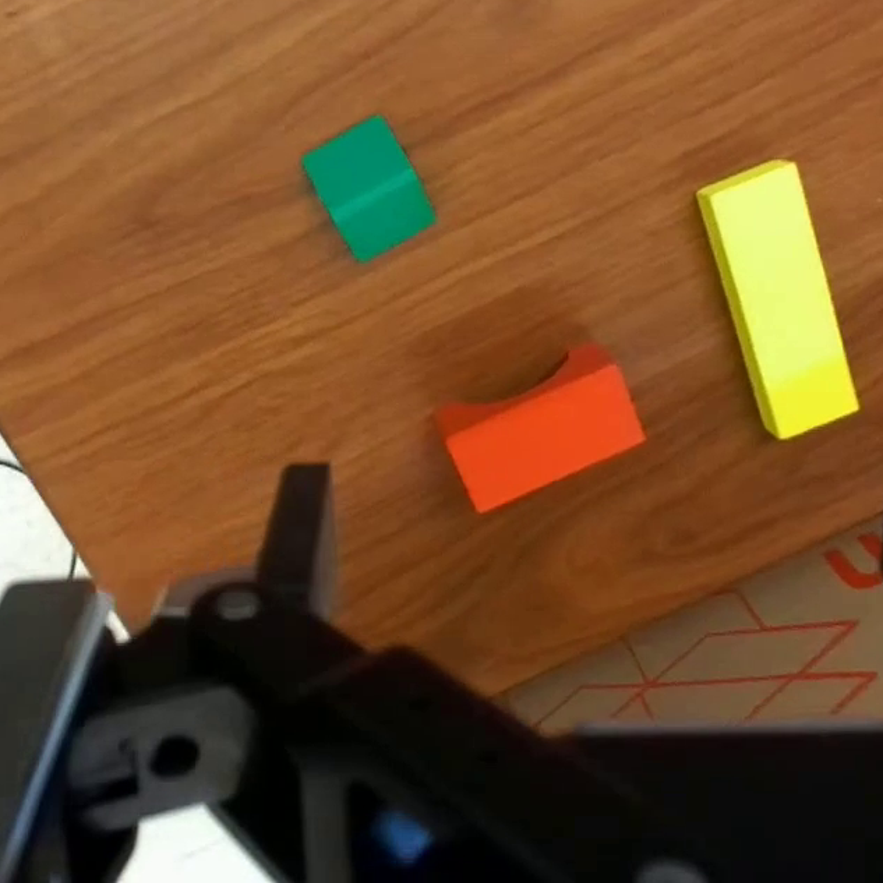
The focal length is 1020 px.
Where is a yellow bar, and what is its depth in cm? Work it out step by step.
Position in the image: (753, 204)
Edges: (743, 172), (818, 425)
Span in the image = √((818 - 743)² + (425 - 172)²) = 264 px
True span ≈ 9.1 cm
Depth = focal length · true span / span in the image = 1020 · 9.1 / 264 = 35.2 cm
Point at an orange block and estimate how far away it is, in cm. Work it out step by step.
Position in the image: (525, 441)
Edges: (455, 463), (626, 388)
Span in the image = √((626 - 455)² + (463 - 388)²) = 187 px
True span ≈ 6.0 cm
Depth = focal length · true span / span in the image = 1020 · 6.0 / 187 = 32.7 cm
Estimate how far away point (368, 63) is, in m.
0.322
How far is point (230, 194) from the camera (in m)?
0.328
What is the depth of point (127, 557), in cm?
36.0
